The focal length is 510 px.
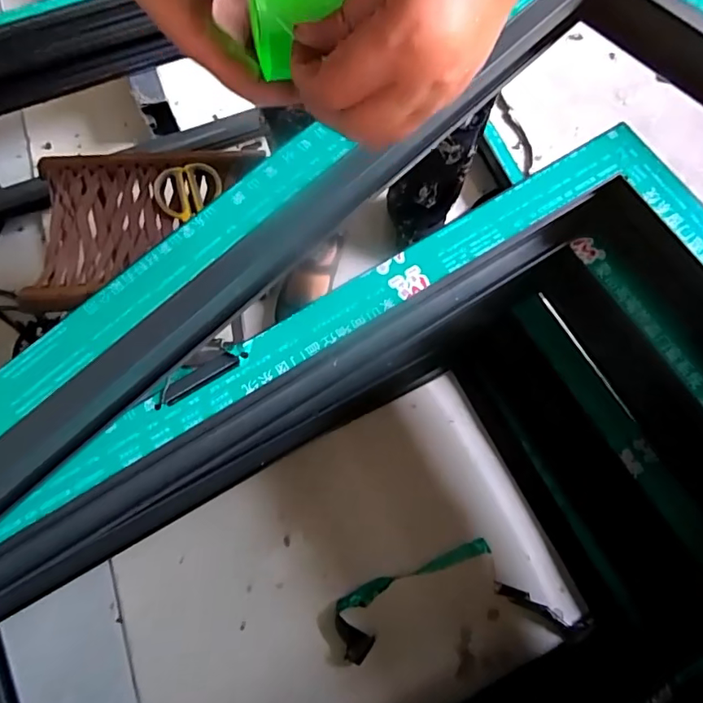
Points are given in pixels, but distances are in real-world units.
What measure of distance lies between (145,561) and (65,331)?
58.0 centimetres

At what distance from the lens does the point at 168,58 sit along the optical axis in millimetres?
1008

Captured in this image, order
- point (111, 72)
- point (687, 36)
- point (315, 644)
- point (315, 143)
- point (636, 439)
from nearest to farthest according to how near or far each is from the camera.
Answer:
point (315, 143) < point (687, 36) < point (636, 439) < point (315, 644) < point (111, 72)

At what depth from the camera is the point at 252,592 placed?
80.9 centimetres

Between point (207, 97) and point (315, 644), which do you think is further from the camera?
point (207, 97)

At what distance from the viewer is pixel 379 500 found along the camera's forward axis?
0.873 metres

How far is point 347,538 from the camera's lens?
848mm

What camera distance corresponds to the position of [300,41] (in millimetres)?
255

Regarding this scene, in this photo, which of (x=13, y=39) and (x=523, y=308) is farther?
(x=13, y=39)

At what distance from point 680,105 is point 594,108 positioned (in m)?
0.172

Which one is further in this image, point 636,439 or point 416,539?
point 416,539

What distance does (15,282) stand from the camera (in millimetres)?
987

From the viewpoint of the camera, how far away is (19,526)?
1.327 ft

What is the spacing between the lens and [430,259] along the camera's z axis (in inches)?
18.65

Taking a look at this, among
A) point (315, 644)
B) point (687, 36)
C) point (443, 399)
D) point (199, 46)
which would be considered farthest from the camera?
point (443, 399)

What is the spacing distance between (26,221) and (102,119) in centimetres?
26.7

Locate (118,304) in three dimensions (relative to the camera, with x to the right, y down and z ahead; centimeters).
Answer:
(-17.7, -3.6, 39.0)

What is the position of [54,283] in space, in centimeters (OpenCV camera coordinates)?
(-39.6, -9.0, 68.1)

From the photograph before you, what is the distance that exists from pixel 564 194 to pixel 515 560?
58.2 cm

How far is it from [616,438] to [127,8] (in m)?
1.086

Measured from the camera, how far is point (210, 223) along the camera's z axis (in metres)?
0.411

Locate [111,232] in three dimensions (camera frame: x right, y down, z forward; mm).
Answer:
(-335, -166, 715)

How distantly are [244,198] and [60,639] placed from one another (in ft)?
2.518
